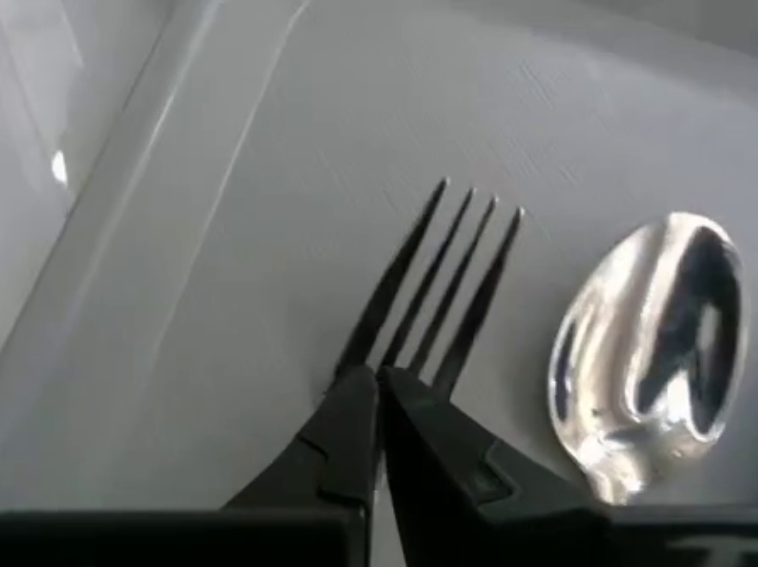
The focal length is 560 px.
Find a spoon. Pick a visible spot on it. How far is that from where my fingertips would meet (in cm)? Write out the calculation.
Where the fingertips would meet: at (392, 402), depth ≈ 10.9 cm
Spoon: at (649, 348), depth ≈ 11.7 cm
Ahead = object depth − fingertip depth = 11.7 − 10.9 = 0.8 cm
Right of the fingertips ≈ 5.6 cm
Down from the fingertips ≈ -1.0 cm
Distance = √(ahead² + right² + down²) = √(0.8² + 5.6² + (-1.0)²) = 5.7 cm
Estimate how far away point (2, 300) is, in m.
0.124
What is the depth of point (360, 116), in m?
0.139
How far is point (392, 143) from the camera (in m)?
0.138
